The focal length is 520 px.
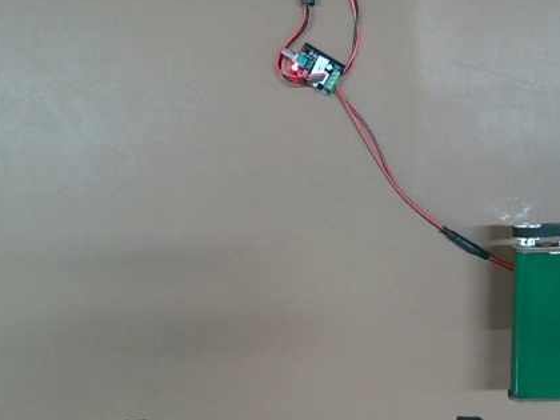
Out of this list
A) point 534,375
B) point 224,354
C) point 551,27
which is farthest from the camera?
point 224,354

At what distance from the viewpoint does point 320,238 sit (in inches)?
22.41

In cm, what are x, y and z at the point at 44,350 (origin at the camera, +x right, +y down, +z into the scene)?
(-27.3, 16.5, 62.9)

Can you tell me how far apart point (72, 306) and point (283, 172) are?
290 mm

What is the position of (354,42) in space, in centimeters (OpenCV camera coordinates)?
(7.9, -17.6, 54.6)

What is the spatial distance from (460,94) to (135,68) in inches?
13.72

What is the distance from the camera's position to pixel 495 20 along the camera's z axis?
1.712ft

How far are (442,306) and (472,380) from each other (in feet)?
0.31

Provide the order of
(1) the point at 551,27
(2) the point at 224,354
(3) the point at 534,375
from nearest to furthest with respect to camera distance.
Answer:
(3) the point at 534,375 < (1) the point at 551,27 < (2) the point at 224,354

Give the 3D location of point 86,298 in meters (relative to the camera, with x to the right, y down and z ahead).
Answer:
(-0.220, 0.102, 0.615)

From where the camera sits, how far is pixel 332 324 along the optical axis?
57.6 cm

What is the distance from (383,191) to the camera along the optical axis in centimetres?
55.4

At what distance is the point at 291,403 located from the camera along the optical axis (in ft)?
1.94

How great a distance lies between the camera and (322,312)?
57.6 centimetres

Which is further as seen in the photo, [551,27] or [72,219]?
[72,219]

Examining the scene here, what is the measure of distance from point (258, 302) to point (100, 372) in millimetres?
207

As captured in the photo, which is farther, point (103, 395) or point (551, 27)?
point (103, 395)

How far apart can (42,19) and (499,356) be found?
0.62 metres

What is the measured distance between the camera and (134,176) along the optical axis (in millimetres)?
594

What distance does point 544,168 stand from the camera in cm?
52.7

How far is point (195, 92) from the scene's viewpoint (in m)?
0.57

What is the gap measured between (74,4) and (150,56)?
0.10 metres
